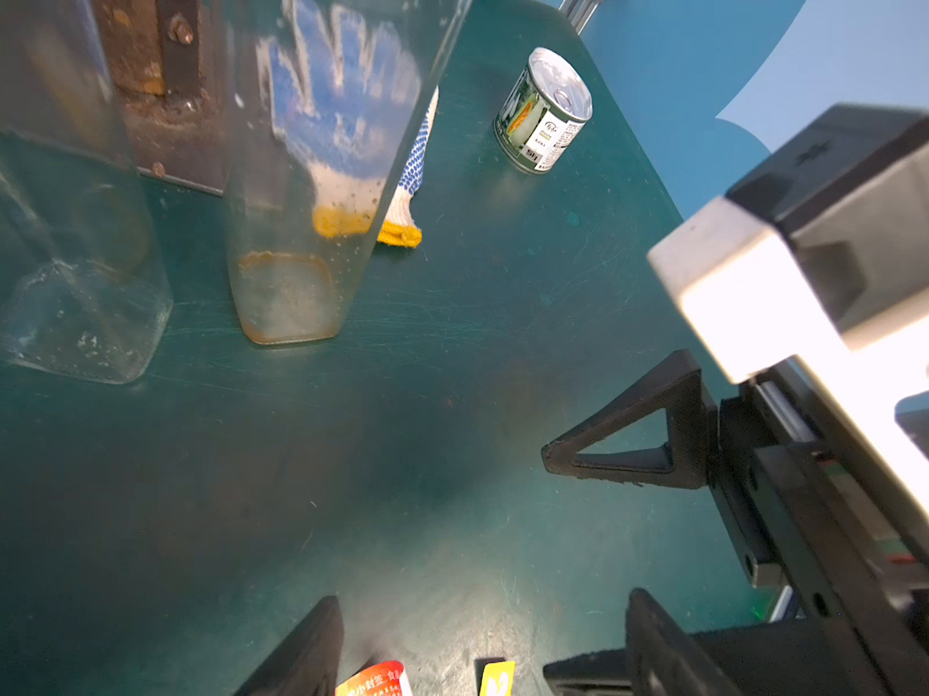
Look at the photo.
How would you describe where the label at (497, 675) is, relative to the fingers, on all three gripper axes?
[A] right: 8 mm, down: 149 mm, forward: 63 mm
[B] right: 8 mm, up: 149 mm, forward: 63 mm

[A]

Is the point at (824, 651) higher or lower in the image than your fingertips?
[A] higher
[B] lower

[B]

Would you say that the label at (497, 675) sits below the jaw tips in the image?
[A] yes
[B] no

[A]

